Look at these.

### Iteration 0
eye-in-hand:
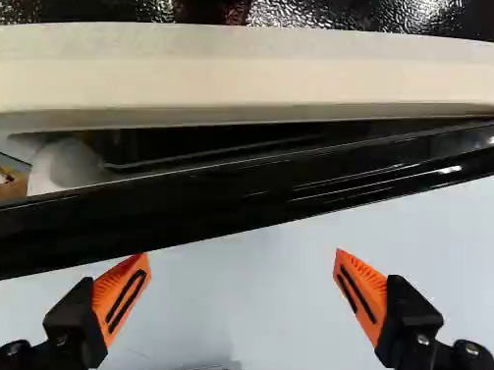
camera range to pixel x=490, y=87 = 17.5 cm
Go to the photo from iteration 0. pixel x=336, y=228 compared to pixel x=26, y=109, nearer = Pixel x=26, y=109
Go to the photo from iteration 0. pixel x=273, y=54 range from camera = 14.9 cm

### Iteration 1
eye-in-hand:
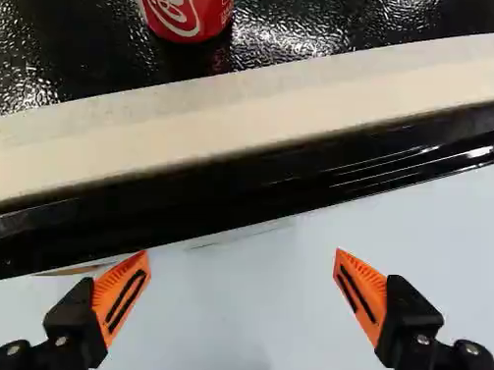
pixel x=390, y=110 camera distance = 15.4 cm
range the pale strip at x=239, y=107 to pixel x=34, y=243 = 14.1 cm
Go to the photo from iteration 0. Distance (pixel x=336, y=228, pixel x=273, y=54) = 95.2 cm
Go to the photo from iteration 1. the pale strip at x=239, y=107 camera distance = 14.5 cm
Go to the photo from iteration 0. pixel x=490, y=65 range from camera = 18.0 cm
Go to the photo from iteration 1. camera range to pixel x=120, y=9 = 16.1 cm
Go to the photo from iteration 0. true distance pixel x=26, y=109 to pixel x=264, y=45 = 13.5 cm
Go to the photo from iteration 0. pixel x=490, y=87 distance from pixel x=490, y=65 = 1.9 cm
